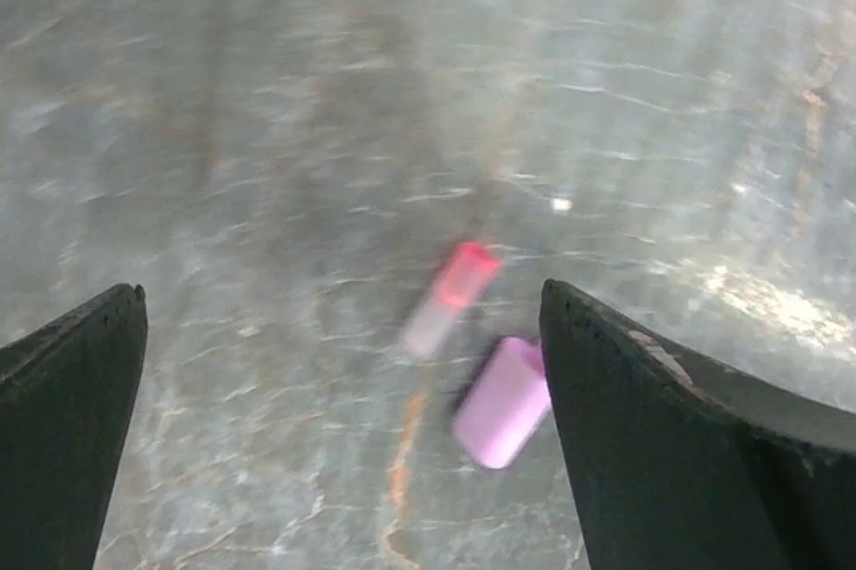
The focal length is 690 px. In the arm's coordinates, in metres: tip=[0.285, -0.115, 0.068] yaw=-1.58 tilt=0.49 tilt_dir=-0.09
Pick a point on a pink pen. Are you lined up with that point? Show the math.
Pink pen: pixel (466, 275)
Going straight down, the gripper lands at: (333, 193)
Offset right in the picture: about 0.040 m
Offset up in the picture: about -0.026 m
Picture right, in the arm's axes = (cos(yaw), sin(yaw)) = (cos(-1.58), sin(-1.58)) = (-0.009, -1.000)
Picture up, in the arm's axes = (-sin(yaw), cos(yaw)) = (1.000, -0.009)
Move = offset right * picture right + offset up * picture up = 0.040 * (-0.009, -1.000) + (-0.026) * (1.000, -0.009) = (-0.026, -0.040) m
Goal = tip + move = (0.285, -0.115) + (-0.026, -0.040) = (0.259, -0.155) m
Distance to move = sqrt((-0.026)^2 + (-0.040)^2) = 0.048 m
Lined up (within 0.02 m)? 0.048 >= 0.02, so no
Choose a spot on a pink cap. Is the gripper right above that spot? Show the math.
Pink cap: pixel (504, 407)
Going straight down, the gripper lands at: (333, 193)
Offset right in the picture: about 0.054 m
Offset up in the picture: about -0.071 m
Picture right, in the arm's axes = (cos(yaw), sin(yaw)) = (cos(-1.58), sin(-1.58)) = (-0.009, -1.000)
Picture up, in the arm's axes = (-sin(yaw), cos(yaw)) = (1.000, -0.009)
Move = offset right * picture right + offset up * picture up = 0.054 * (-0.009, -1.000) + (-0.071) * (1.000, -0.009) = (-0.071, -0.053) m
Goal = tip + move = (0.285, -0.115) + (-0.071, -0.053) = (0.214, -0.168) m
Distance to move = sqrt((-0.071)^2 + (-0.053)^2) = 0.089 m
Lined up (within 0.02 m)? 0.089 >= 0.02, so no
